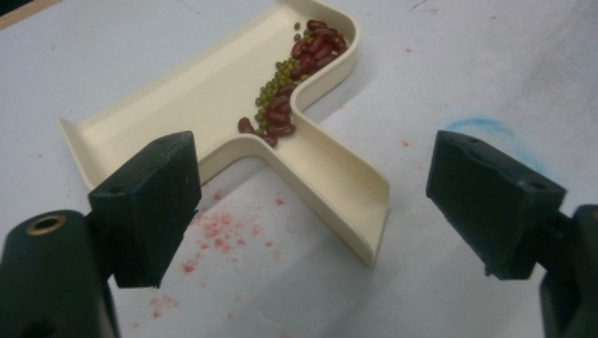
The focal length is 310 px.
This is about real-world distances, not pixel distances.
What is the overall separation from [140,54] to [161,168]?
200mm

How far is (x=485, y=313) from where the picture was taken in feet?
0.358

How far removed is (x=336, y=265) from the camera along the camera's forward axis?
0.126m

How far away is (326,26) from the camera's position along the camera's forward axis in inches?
7.86

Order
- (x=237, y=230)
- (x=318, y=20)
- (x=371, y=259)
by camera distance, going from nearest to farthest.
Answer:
(x=371, y=259)
(x=237, y=230)
(x=318, y=20)

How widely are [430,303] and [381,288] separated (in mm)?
18

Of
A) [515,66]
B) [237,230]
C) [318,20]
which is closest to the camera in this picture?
[237,230]

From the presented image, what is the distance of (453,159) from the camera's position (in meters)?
0.084

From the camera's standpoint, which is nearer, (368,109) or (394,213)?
(394,213)

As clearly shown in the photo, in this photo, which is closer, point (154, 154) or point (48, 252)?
point (48, 252)

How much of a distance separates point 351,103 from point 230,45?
107 millimetres

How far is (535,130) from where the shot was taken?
145 millimetres

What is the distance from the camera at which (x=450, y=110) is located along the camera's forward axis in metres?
0.159

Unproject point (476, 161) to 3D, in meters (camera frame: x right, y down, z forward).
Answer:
(0.045, -0.002, 0.077)

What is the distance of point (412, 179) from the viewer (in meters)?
0.142

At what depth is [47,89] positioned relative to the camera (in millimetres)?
229

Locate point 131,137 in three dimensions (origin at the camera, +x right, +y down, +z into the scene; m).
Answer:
(-0.102, -0.019, 0.186)

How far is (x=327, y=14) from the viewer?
196 mm

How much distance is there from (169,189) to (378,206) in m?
0.090

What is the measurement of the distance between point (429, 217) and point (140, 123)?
0.574 ft

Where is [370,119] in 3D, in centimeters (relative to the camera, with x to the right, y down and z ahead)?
(3.9, -2.7, 16.5)

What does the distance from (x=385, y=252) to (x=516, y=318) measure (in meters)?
0.049

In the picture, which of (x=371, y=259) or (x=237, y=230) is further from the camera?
(x=237, y=230)
